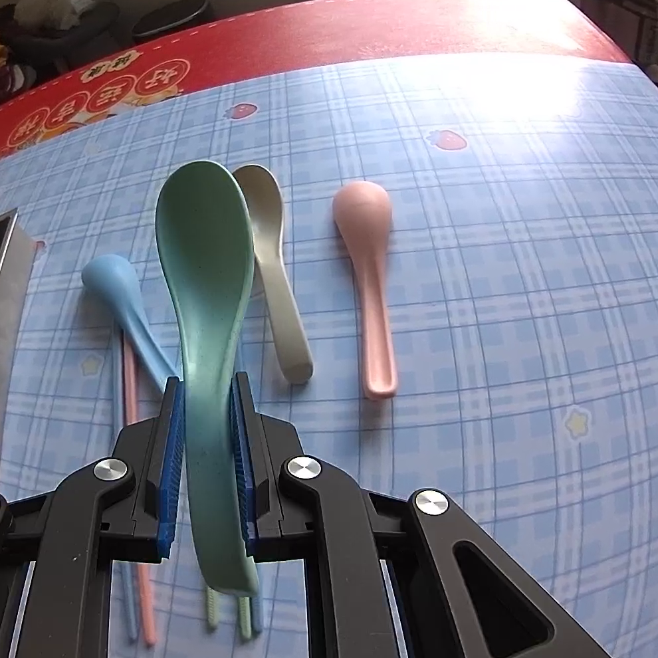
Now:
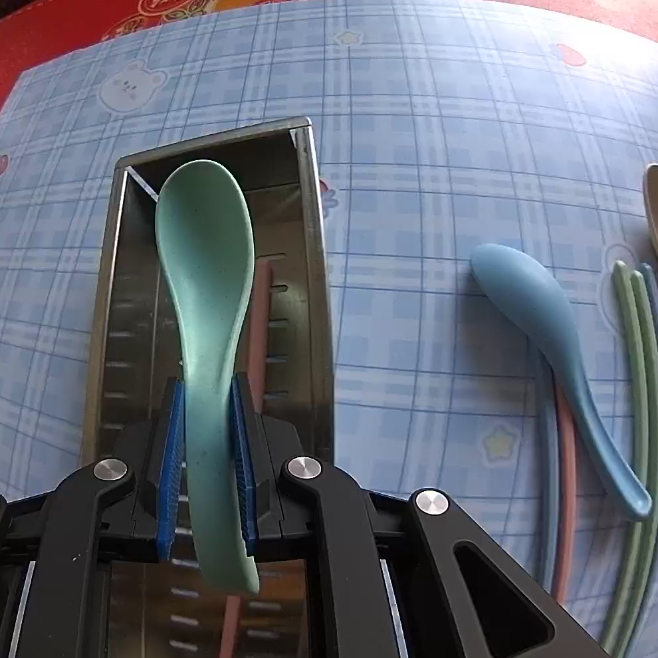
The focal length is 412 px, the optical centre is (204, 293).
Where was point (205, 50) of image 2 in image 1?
[25, 171]
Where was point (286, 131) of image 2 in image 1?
[10, 217]
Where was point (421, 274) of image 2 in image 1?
[71, 281]
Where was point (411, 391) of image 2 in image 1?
[52, 340]
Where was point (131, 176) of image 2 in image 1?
out of view
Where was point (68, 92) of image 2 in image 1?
out of view
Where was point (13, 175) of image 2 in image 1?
out of view
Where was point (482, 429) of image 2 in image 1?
[84, 358]
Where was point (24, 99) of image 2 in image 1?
out of view
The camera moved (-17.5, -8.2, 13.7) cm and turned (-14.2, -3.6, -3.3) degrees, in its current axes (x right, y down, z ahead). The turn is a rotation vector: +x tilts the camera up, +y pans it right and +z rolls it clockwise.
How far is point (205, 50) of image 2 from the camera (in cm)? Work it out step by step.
Match in image 1: (25, 171)
Lens distortion: too large to triangulate
Estimated depth ~ 26.4 cm
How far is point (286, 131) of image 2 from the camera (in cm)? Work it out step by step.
Match in image 1: (10, 217)
Lens distortion: too large to triangulate
Estimated depth ~ 16.4 cm
